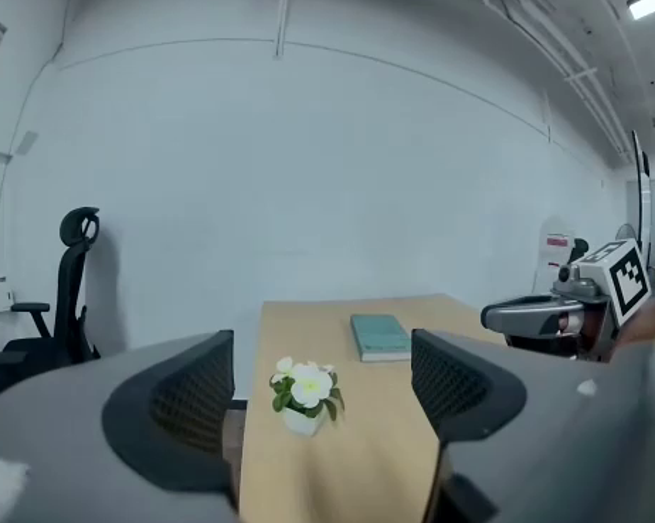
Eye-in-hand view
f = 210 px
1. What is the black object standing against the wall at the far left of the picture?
An office chair
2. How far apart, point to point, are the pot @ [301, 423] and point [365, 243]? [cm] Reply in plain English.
Somewhere around 85.3 cm.
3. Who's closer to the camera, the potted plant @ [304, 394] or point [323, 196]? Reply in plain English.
the potted plant @ [304, 394]
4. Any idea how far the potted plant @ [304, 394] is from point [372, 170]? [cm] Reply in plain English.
Best guess: 99.8 cm.
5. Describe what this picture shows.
A gripper's two jaws frame a light wooden table holding a small potted plant with white flowers and a teal book, with a plain white wall behind, an office chair on the left and another device with a black-and-white marker on the right.
